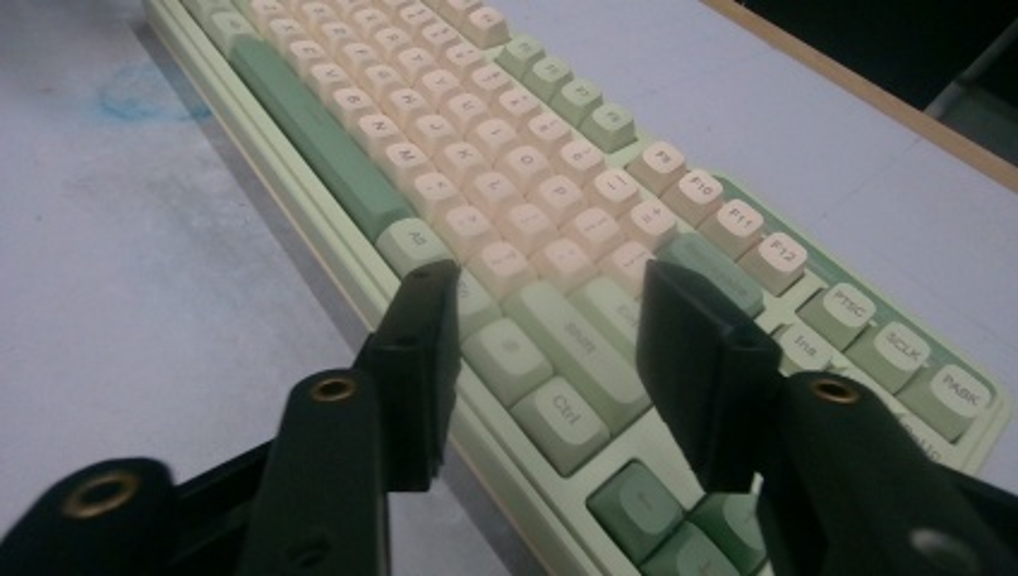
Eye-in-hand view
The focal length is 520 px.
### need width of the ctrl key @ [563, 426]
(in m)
0.021 m.

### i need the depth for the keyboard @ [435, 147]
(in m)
0.196 m.

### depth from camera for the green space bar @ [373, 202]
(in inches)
6.7 in.

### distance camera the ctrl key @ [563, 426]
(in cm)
13.5 cm.

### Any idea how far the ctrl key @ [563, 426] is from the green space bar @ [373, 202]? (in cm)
9.4 cm.

